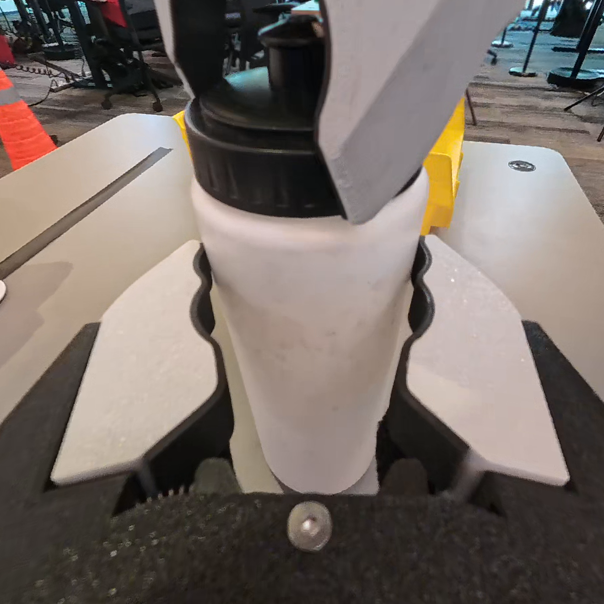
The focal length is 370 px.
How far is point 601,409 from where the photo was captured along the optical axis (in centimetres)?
6.8

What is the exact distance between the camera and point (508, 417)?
0.222 feet

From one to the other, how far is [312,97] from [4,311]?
0.363m

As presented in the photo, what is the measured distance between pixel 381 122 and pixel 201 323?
0.064m

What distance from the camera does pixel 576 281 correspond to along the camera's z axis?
330mm

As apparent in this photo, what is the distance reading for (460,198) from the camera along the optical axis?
1.434ft

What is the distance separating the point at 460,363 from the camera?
7.8 cm

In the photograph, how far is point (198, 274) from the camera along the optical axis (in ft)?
0.345

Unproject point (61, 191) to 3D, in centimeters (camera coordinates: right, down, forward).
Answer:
(-30.9, -14.9, 47.6)

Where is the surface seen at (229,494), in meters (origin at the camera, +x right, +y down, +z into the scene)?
(-0.010, 0.027, 0.057)

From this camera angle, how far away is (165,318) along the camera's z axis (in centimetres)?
9.1

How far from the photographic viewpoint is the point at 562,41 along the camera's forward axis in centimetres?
402.5

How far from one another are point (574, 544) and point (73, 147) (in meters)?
0.709

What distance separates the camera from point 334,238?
0.085 m

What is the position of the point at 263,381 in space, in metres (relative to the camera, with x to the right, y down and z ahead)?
(-0.014, 0.027, 0.137)
